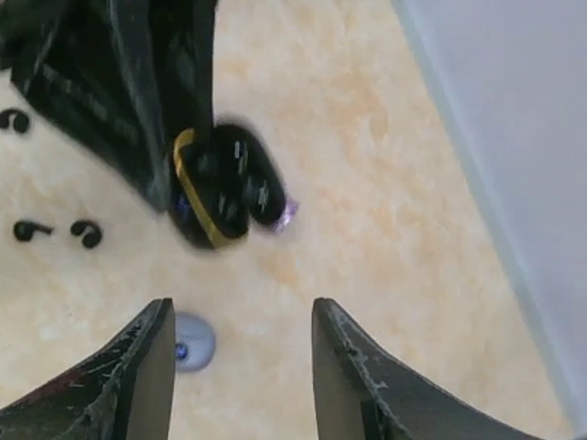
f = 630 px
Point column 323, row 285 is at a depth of 59.7 cm.
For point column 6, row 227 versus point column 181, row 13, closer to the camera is point column 181, row 13.
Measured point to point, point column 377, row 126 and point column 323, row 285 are 18.4 cm apart.
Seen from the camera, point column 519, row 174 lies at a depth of 68.3 cm.
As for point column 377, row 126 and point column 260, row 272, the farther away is point column 377, row 126.
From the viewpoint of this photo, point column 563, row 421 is 68.1 cm away.
